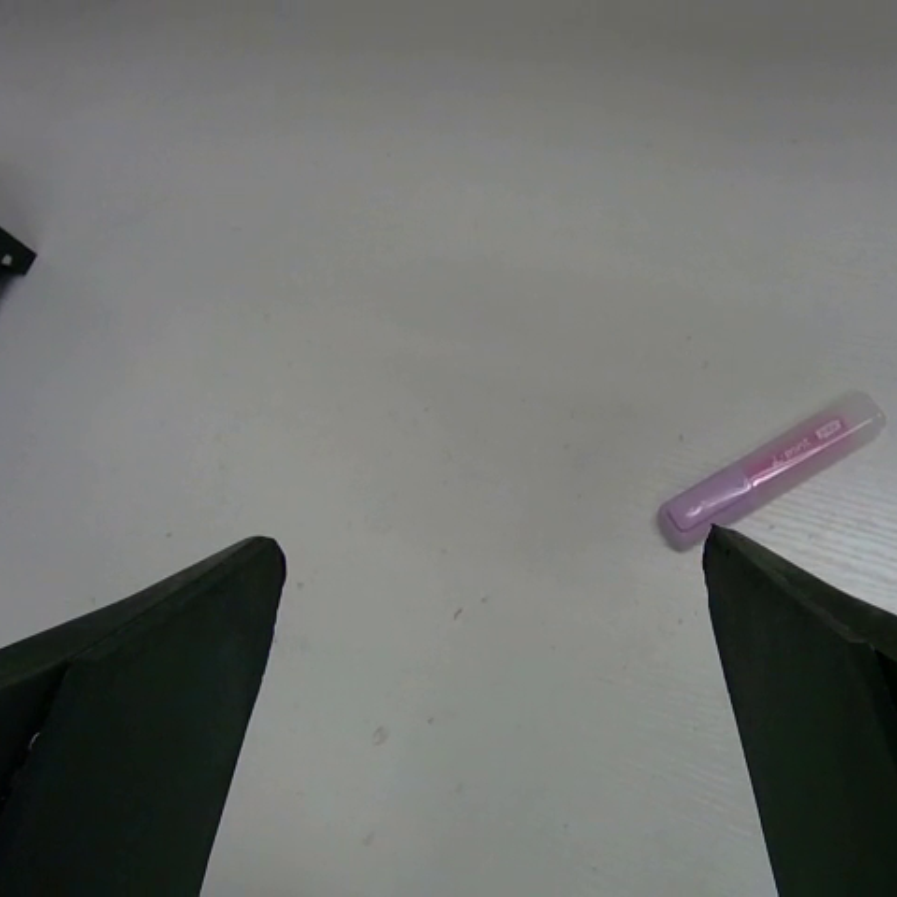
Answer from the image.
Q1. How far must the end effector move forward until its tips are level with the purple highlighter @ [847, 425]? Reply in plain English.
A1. Ignoring sideways offset, the purple highlighter is ahead of the fingertips along the approach axis by 156 mm.

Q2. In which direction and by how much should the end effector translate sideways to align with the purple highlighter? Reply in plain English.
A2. The arm's lateral step to align the jaws with the purple highlighter is 165 mm to the right.

